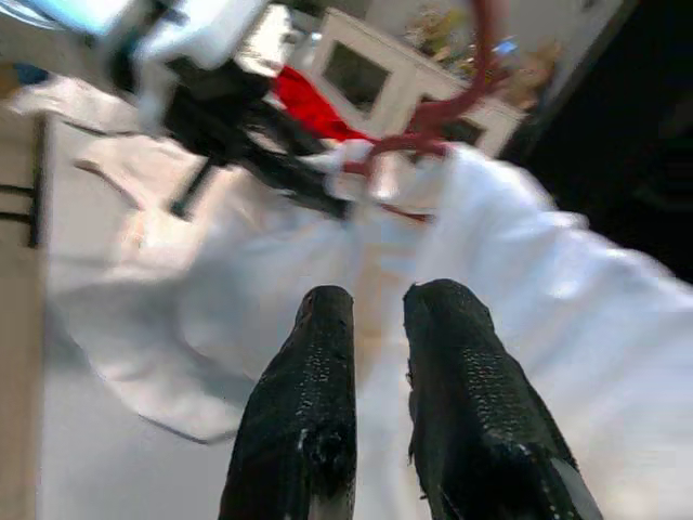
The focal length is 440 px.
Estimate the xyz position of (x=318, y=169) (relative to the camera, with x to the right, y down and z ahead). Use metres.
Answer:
(-0.013, -0.044, 0.226)

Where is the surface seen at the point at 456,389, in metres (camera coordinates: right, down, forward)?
(0.016, 0.020, 0.063)

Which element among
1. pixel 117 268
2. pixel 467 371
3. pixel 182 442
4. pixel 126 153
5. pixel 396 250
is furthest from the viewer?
pixel 126 153

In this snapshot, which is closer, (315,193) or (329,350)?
(329,350)

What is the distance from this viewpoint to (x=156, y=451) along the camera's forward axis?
25.9 centimetres

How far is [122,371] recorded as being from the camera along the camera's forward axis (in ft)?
0.914

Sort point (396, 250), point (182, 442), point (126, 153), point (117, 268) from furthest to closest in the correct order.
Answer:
point (126, 153)
point (117, 268)
point (182, 442)
point (396, 250)

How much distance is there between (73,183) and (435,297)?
0.466m

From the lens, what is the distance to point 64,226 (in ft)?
1.262

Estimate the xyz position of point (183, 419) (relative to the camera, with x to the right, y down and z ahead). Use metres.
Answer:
(-0.100, 0.104, 0.270)

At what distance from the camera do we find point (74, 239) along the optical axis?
373mm

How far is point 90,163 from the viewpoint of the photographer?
1.505 ft

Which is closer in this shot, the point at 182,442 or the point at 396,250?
the point at 396,250

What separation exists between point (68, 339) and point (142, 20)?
213 millimetres

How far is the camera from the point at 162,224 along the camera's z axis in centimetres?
41.4

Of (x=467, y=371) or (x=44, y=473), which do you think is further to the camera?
(x=44, y=473)

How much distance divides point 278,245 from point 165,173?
0.873 feet

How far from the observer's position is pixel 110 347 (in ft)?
0.944

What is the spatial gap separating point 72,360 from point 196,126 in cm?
17.7

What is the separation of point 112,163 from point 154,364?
27.3cm

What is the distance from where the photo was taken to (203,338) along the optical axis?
0.306 meters

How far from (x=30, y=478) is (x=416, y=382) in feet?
0.827

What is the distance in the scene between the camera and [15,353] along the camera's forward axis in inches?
10.90
